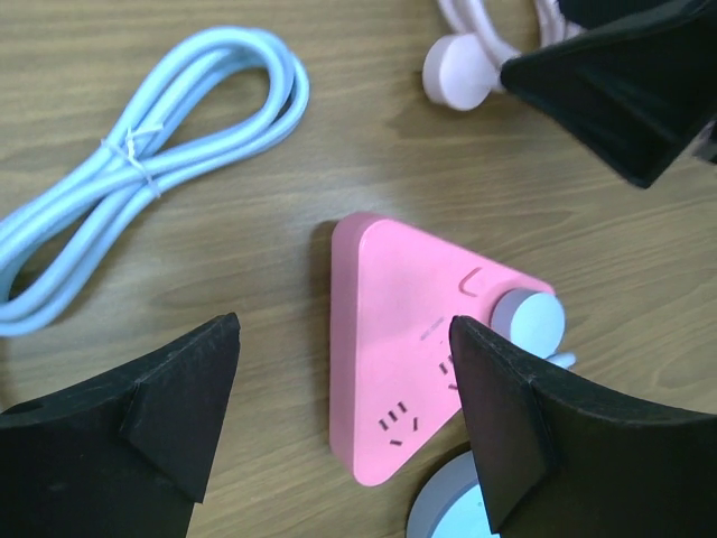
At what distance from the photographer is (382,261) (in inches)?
7.70

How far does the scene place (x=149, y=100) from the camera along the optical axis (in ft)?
0.579

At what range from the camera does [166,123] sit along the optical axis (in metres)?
0.192

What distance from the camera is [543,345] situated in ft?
0.731

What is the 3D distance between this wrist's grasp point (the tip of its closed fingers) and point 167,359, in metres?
0.062

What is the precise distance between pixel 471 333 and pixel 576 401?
51 millimetres

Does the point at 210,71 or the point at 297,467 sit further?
the point at 297,467

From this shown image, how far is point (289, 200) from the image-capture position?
0.753 ft

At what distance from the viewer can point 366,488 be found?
25.1 centimetres

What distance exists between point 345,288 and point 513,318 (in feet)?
0.274

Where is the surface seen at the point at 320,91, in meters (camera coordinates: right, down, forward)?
(-0.022, -0.098, 0.233)

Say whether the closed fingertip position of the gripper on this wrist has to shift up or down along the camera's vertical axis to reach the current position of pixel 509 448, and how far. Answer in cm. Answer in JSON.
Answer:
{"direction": "down", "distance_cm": 2.1}

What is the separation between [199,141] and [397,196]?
0.354ft

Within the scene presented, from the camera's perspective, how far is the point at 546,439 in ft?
0.245

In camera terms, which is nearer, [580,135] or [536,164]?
[580,135]

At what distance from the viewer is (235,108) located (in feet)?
0.717

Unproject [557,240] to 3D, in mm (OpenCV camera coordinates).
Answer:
(130, -23, 289)

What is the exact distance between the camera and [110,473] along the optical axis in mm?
74

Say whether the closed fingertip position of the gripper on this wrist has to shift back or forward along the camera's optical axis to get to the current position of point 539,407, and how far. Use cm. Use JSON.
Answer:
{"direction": "back", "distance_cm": 7.2}

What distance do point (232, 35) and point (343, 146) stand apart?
7.9cm

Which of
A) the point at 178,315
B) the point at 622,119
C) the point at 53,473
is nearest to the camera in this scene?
the point at 53,473

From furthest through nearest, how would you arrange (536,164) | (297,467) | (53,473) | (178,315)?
(536,164), (297,467), (178,315), (53,473)

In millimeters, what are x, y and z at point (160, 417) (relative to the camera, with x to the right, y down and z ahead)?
(-42, 30, 91)

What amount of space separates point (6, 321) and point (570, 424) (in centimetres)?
20.4

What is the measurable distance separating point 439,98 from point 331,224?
0.087 m

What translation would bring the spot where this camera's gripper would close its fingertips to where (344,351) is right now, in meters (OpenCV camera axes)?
(-0.002, 0.020, 0.061)

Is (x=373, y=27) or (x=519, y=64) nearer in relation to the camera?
(x=519, y=64)
